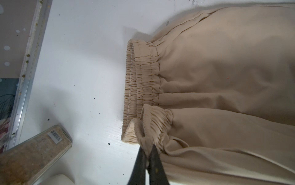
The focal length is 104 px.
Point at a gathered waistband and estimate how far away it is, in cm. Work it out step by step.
Location: (150, 89)
Edges: (125, 90), (159, 92)
Span in the image = sqrt((159 - 125)^2 + (92 - 90)^2) = 34 px
Real span ≈ 6.2 cm
Distance = focal length * real span / span in the image = 104 * 6.2 / 34 = 19.0 cm
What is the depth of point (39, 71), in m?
0.188
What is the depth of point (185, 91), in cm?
18.6
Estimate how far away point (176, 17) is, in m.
0.192
